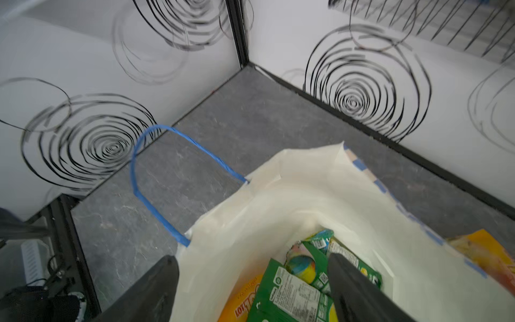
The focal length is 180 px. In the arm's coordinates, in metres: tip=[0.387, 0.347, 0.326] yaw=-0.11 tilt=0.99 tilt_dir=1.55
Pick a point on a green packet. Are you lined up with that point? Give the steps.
Green packet: pixel (287, 300)
Where the gripper would land if lowered straight down: (269, 268)
Error right in the image ≈ 0.026 m
Error up in the image ≈ -0.041 m
Image right, in the arm's axes = (cos(yaw), sin(yaw)) = (cos(-0.11), sin(-0.11)) = (0.994, -0.110)
Image up, in the arm's axes = (-sin(yaw), cos(yaw)) = (0.110, 0.994)
Move = error right × image right + error up × image up = 0.026 × (0.994, -0.110) + (-0.041) × (0.110, 0.994) = (0.021, -0.044) m
Goal = tip + move = (0.387, 0.347) + (0.021, -0.044) = (0.408, 0.303) m
Length of the move = √(0.021² + (-0.044)²) = 0.049 m
Lined up (within 0.02 m)? 0.049 ≥ 0.02, so no
